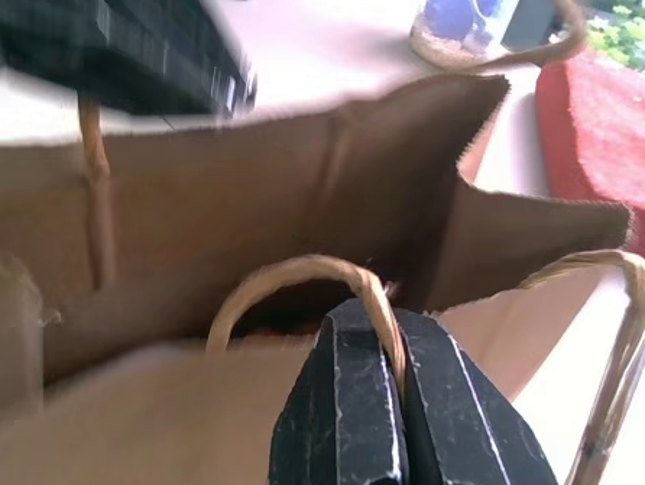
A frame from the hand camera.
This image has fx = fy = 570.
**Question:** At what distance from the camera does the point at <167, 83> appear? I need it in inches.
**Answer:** 4.4

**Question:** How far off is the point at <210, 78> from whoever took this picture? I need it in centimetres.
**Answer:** 11.4

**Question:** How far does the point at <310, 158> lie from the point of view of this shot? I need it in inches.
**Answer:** 7.7

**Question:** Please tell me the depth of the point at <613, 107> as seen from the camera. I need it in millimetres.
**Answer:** 433

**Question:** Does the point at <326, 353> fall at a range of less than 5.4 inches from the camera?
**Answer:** Yes

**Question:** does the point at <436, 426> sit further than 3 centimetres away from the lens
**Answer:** Yes

